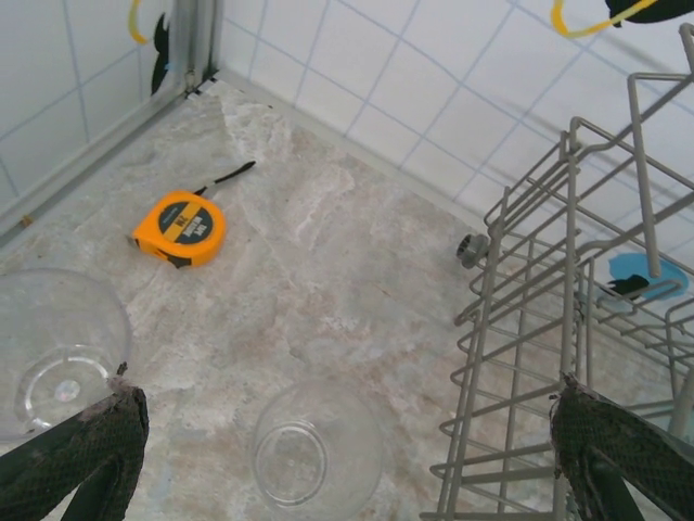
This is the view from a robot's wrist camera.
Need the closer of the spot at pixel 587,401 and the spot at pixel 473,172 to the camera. the spot at pixel 587,401
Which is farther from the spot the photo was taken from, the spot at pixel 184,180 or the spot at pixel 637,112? the spot at pixel 184,180
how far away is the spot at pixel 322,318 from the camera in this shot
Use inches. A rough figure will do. approx. 14 inches
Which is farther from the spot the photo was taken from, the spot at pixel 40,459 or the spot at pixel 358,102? the spot at pixel 358,102
